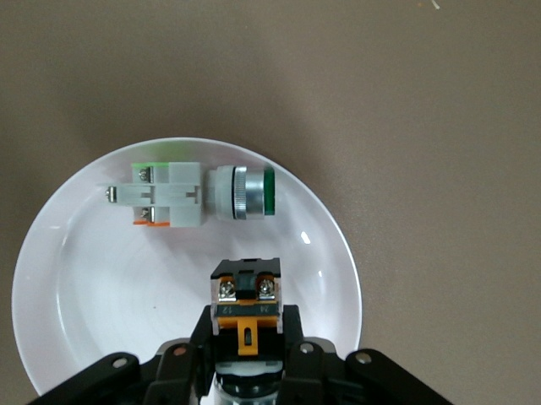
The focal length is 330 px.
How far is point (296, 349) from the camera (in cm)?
11.5
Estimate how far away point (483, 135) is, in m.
0.179
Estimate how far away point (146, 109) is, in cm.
17.9
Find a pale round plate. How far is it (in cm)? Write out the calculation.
Pixel: (104, 284)
Edges: (14, 276), (343, 236)
Size in the image = √((343 − 14)² + (276 − 236)²) = 331 px
Physical size ≈ 17.3 cm
Distance from the camera = focal length × physical size / size in the image = 330 × 17.3 / 331 = 17.2 cm
